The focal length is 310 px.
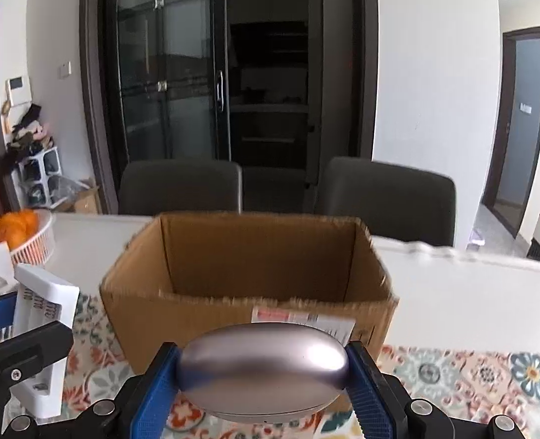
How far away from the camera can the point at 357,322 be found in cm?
20.7

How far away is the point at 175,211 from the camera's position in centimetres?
75.4

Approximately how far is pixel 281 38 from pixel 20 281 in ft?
8.11

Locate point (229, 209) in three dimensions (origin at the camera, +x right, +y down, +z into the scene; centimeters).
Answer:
(-9.5, -2.5, 71.7)

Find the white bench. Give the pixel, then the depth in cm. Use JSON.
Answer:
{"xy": [481, 294], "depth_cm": 44.5}

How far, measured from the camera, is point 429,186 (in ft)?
2.39

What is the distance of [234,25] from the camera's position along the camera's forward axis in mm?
2129

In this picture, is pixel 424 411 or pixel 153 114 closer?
pixel 424 411

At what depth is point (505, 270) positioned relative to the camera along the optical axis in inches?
20.12

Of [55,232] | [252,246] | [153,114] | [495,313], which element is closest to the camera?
[252,246]

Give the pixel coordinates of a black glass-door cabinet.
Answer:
[178,75]

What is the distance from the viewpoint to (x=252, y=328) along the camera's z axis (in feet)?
0.33

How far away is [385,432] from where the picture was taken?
0.06m

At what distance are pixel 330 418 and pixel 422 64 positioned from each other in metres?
1.40

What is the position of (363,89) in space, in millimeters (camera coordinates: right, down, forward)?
(417, -598, 1257)

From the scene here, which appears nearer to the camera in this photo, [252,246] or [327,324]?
[327,324]

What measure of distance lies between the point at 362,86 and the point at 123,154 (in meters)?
1.40

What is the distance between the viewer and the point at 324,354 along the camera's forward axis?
0.09 m

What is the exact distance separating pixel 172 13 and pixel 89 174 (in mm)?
1098
